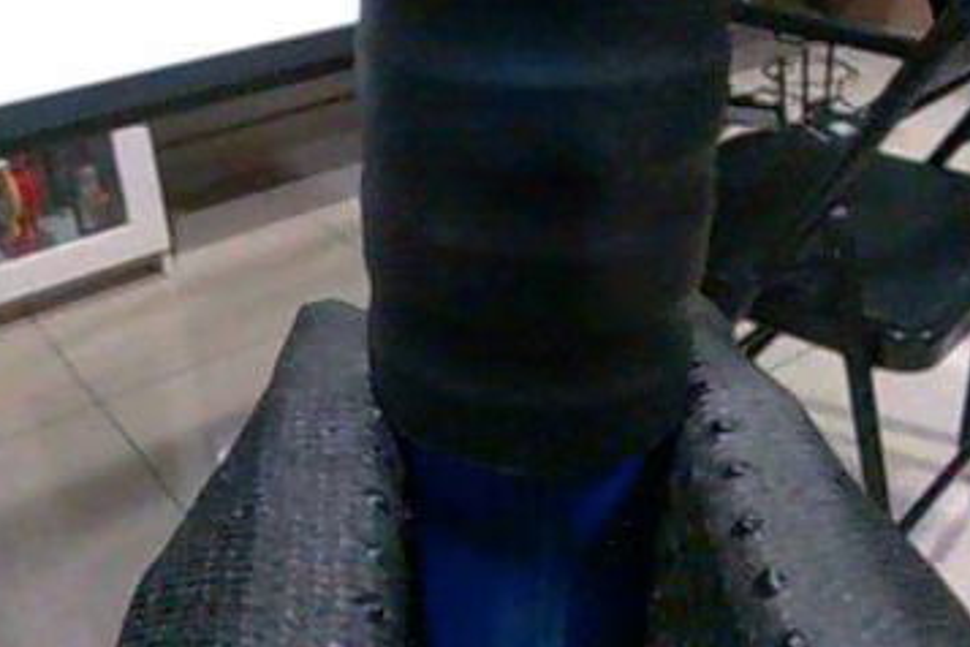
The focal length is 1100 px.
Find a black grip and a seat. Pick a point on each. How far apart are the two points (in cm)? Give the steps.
Black grip: at (550, 338), depth: about 6.6 cm
Seat: at (816, 270), depth: about 88.7 cm
Gap in the image plane: about 30.5 cm
Depth gap = 88.7 - 6.6 = 82.1 cm
Distance = sqrt(gap in the image plane^2 + depth gap^2) = sqrt(30.5^2 + 82.1^2) = 87.6 cm
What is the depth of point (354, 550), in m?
0.064
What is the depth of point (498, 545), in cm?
7.2
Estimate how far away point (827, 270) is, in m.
0.871
